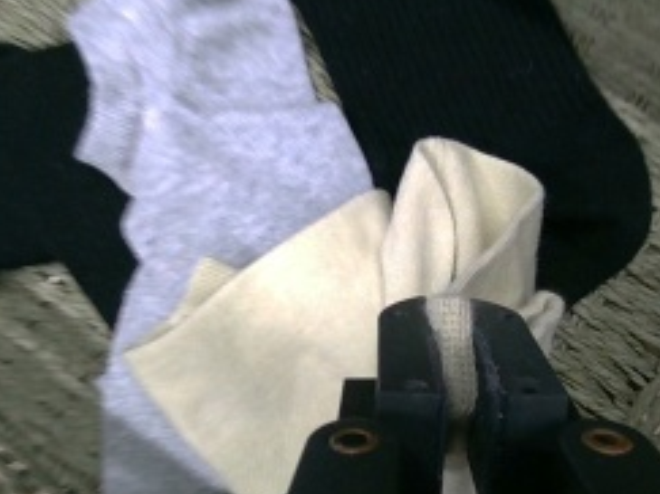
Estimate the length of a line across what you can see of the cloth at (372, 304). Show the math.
True size ≈ 11.3 cm
Edge pixels: (171, 419), (542, 208)
Apparent size = √((542 - 171)² + (419 - 208)²) = 427 px
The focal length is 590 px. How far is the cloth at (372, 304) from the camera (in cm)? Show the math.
Depth = focal length × true size / apparent size = 590 × 11.3 / 427 = 15.6 cm
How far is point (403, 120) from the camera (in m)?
0.185
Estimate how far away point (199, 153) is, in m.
0.175
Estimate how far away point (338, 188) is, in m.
0.183
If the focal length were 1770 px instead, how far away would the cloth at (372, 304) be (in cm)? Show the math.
Depth = focal length × true size / apparent size = 1770 × 11.3 / 427 = 46.8 cm
